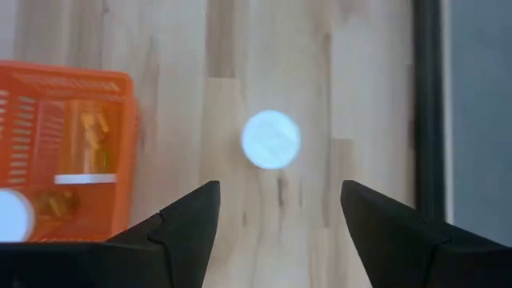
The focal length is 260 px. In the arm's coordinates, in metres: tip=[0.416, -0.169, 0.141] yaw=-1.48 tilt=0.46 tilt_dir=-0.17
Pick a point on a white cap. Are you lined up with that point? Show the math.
White cap: pixel (270, 134)
Going straight down, the gripper lands at: (248, 177)
Gap right in the picture ≈ 0.010 m
Gap up in the picture ≈ 0.034 m
Picture right, in the arm's axes = (cos(yaw), sin(yaw)) = (cos(-1.48), sin(-1.48)) = (0.091, -0.996)
Picture up, in the arm's axes = (-sin(yaw), cos(yaw)) = (0.996, 0.091)
Move = gap right × picture right + gap up × picture up = 0.010 × (0.091, -0.996) + 0.034 × (0.996, 0.091) = (0.035, -0.007) m
New position = tip + move = (0.416, -0.169) + (0.035, -0.007) = (0.451, -0.176) m
Length of the move = √(0.035² + (-0.007)²) = 0.036 m
Lined up (within 0.02 m)? 0.036 ≥ 0.02, so no
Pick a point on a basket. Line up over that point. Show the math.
Basket: pixel (49, 167)
Going straight down, the gripper lands at: (248, 177)
Gap right in the picture ≈ -0.183 m
Gap up in the picture ≈ 0.010 m
Picture right, in the arm's axes = (cos(yaw), sin(yaw)) = (cos(-1.48), sin(-1.48)) = (0.091, -0.996)
Picture up, in the arm's axes = (-sin(yaw), cos(yaw)) = (0.996, 0.091)
Move = gap right × picture right + gap up × picture up = -0.183 × (0.091, -0.996) + 0.010 × (0.996, 0.091) = (-0.007, 0.183) m
New position = tip + move = (0.416, -0.169) + (-0.007, 0.183) = (0.409, 0.014) m
Length of the move = √((-0.007)² + 0.183²) = 0.183 m
Already lined up (within 0.02 m)? 0.183 ≥ 0.02, so no
